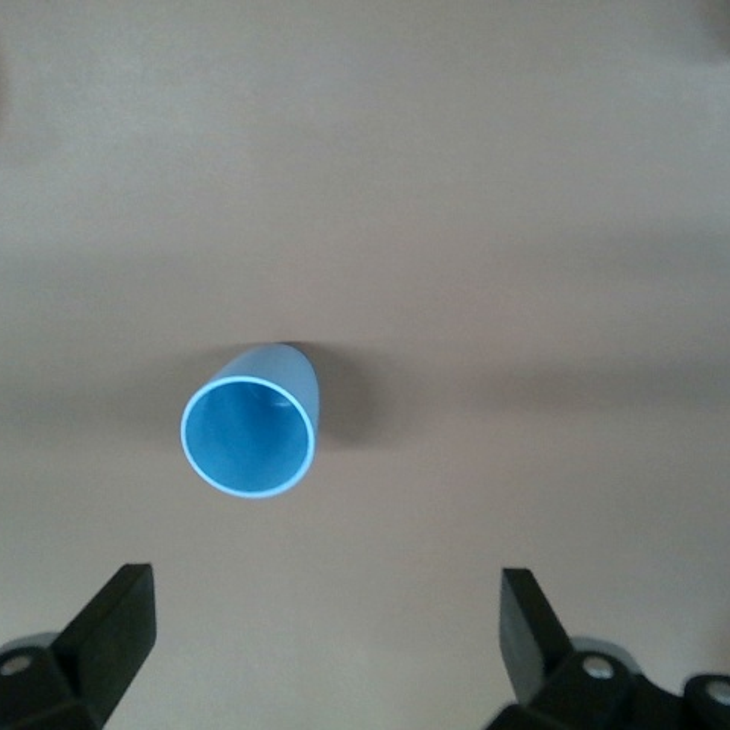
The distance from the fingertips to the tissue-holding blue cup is 276 mm.
